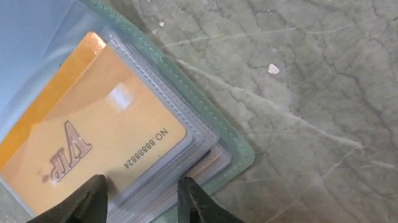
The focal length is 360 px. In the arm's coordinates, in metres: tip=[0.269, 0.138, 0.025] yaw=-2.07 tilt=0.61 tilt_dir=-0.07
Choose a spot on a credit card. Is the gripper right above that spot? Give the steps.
Credit card: pixel (87, 143)
Spot straight below the gripper: (149, 177)
Offset right in the image ~ -0.027 m
Offset up in the image ~ 0.014 m
Image right, in the arm's axes = (cos(yaw), sin(yaw)) = (cos(-2.07), sin(-2.07)) = (-0.479, -0.878)
Image up, in the arm's axes = (-sin(yaw), cos(yaw)) = (0.878, -0.479)
Move = offset right * image right + offset up * image up = -0.027 * (-0.479, -0.878) + 0.014 * (0.878, -0.479) = (0.025, 0.017) m
Target = tip + move = (0.269, 0.138) + (0.025, 0.017) = (0.294, 0.155) m
Length of the move = sqrt(0.025**2 + 0.017**2) = 0.030 m
Lined up (within 0.02 m)? 0.030 >= 0.02, so no
